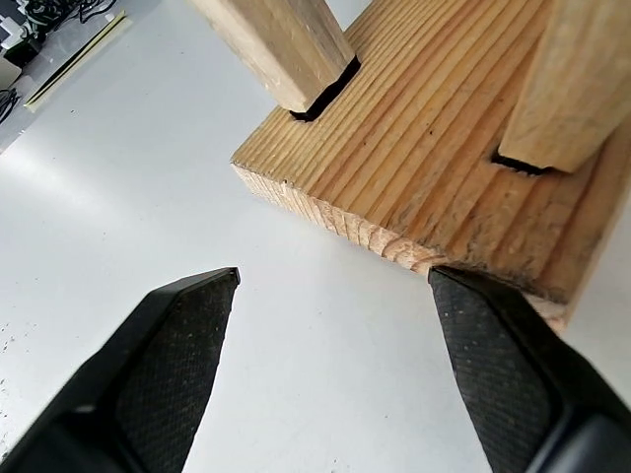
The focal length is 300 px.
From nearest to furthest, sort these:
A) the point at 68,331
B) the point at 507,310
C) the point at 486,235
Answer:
1. the point at 507,310
2. the point at 486,235
3. the point at 68,331

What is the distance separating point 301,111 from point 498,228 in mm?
102

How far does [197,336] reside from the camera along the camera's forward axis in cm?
7.4

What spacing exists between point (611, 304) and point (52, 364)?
26.2cm

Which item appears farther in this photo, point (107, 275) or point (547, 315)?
point (107, 275)

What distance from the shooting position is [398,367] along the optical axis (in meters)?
0.11

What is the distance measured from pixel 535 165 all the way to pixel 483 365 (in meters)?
0.06

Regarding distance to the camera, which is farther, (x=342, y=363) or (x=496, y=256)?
(x=342, y=363)

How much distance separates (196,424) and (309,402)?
1.95 inches

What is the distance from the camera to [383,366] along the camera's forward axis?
0.11m

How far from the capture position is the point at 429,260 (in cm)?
9.1

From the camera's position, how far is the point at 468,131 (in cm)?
10.2

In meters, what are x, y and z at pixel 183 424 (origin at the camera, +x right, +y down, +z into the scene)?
(-0.031, 0.038, 0.067)

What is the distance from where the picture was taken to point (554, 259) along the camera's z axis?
3.05 inches

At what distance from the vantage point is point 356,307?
0.12 m

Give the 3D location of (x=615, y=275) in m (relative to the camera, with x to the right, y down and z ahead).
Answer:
(0.092, 0.006, 0.093)

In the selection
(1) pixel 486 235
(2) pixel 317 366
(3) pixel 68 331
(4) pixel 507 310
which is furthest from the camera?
(3) pixel 68 331

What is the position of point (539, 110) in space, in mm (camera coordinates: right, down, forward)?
(54, -36, 75)

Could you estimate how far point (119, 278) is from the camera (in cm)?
19.1

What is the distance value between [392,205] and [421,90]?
5.8cm

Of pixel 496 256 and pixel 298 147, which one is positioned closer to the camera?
pixel 496 256

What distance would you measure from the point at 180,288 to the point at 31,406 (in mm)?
172

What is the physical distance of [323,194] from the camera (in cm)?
11.6
